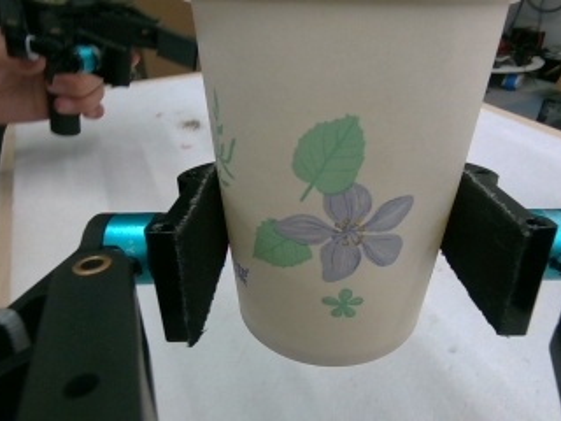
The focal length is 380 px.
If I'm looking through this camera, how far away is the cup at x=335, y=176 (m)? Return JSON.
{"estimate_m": 0.069}
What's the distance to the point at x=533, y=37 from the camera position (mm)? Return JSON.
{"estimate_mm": 2762}
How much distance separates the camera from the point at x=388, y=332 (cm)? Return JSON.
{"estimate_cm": 9.3}
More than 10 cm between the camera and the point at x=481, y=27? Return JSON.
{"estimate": false}
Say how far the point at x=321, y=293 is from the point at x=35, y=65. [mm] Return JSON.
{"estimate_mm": 322}
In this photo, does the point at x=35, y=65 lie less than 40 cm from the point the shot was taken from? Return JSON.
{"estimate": true}
